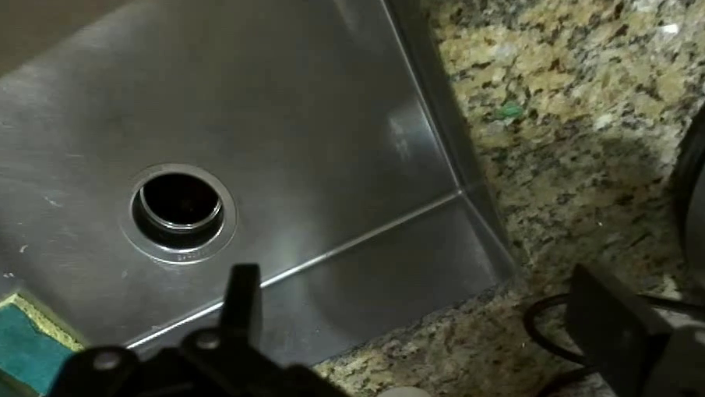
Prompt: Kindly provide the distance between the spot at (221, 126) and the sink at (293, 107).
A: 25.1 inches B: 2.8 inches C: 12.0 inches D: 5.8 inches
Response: B

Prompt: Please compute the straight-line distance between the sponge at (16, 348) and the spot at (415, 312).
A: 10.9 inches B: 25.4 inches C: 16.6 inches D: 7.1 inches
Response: C

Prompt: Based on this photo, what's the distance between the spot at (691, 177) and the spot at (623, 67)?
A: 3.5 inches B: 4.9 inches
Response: A

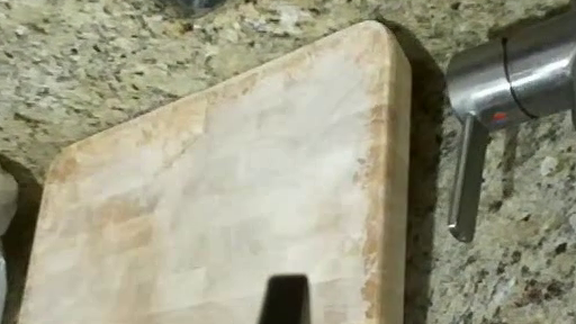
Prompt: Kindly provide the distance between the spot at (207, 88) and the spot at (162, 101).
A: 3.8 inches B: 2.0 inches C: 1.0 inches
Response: B

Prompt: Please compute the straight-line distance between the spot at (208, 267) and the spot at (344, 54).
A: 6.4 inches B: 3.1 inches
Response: A

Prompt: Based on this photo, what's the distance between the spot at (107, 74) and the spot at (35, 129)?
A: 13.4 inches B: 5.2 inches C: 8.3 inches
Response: B

